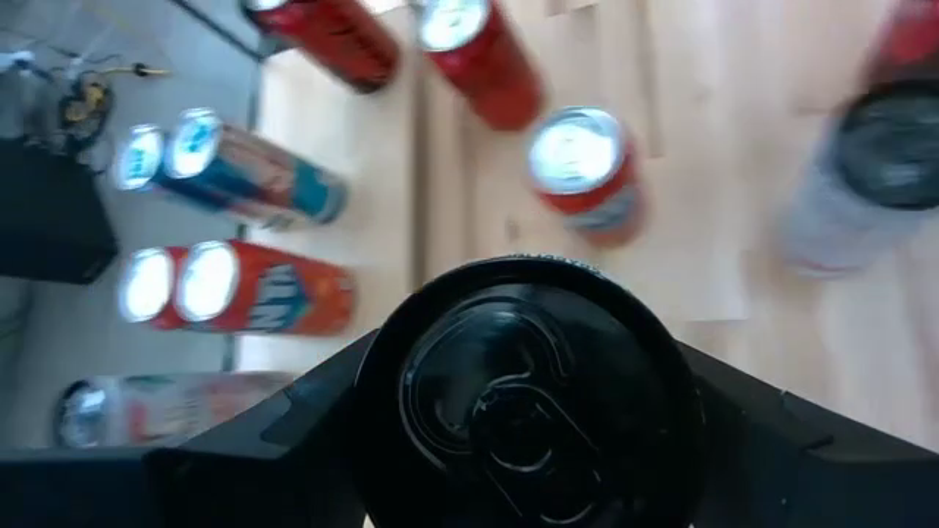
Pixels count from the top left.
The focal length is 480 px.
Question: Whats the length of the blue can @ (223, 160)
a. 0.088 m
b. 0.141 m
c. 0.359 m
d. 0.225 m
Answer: b

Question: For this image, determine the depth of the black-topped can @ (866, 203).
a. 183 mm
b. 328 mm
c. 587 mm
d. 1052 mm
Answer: a

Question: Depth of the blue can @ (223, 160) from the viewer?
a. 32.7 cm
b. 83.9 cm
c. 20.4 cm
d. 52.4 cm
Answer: a

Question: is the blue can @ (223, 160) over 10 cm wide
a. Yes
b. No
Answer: b

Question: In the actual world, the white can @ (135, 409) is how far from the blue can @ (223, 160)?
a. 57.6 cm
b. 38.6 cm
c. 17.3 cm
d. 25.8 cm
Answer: c

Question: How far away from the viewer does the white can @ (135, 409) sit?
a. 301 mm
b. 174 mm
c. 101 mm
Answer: a

